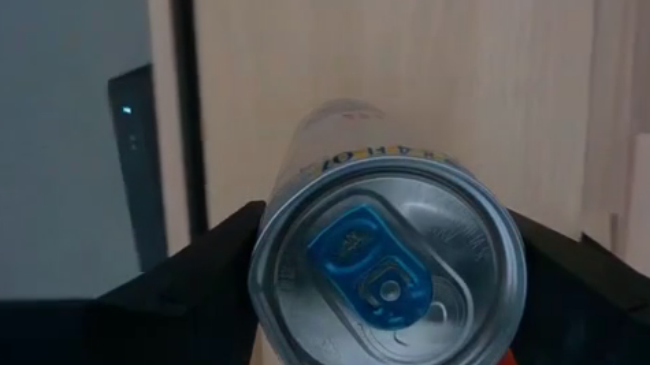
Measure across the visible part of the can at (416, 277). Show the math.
Real size ≈ 5.2 cm
Endpoints: (263, 218), (519, 318)
Size in pixels = √((519 - 263)² + (318 - 218)²) = 275 px
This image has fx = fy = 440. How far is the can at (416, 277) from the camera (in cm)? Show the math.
Distance = focal length × real size / size in pixels = 440 × 5.2 / 275 = 8.3 cm
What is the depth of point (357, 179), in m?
0.079
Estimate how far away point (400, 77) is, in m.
0.221
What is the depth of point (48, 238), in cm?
117.7
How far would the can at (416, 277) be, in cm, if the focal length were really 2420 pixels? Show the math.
Distance = focal length × real size / size in pixels = 2420 × 5.2 / 275 = 45.8 cm
